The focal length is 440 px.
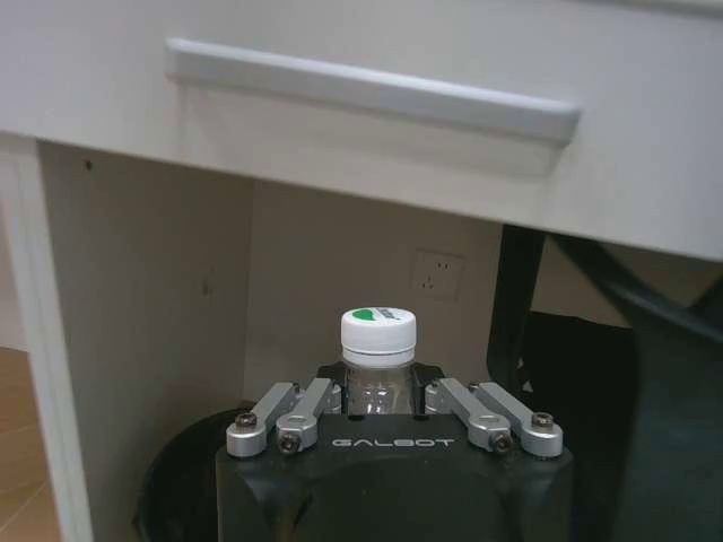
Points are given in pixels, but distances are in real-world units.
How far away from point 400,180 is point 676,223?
14.9 cm

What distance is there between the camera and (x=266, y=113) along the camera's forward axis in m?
0.246

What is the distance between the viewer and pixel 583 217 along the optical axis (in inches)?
9.66

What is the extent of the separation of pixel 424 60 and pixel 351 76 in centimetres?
3.8

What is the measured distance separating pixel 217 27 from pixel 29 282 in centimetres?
24.0

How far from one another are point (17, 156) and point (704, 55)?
0.391 metres

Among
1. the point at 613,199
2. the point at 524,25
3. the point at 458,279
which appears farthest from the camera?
the point at 458,279

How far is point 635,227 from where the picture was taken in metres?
0.239

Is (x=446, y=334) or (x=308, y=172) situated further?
(x=446, y=334)

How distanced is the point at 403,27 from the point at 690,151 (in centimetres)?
15.8

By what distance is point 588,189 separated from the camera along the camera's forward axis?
239mm

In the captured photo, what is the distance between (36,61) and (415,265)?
565 millimetres

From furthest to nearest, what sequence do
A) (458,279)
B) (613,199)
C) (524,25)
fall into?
(458,279), (613,199), (524,25)

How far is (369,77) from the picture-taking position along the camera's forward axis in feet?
0.741

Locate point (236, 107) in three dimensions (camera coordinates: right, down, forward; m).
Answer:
(-0.066, -0.093, 0.245)

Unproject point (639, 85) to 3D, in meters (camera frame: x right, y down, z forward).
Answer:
(0.140, -0.094, 0.216)

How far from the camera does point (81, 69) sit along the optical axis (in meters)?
0.247

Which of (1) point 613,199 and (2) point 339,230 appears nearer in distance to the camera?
(1) point 613,199

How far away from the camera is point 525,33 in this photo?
0.708ft

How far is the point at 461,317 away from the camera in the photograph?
745mm

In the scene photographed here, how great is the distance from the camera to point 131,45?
24.0 centimetres

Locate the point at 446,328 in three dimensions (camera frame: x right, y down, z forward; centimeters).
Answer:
(15.5, 9.0, 75.4)

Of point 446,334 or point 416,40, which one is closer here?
point 416,40
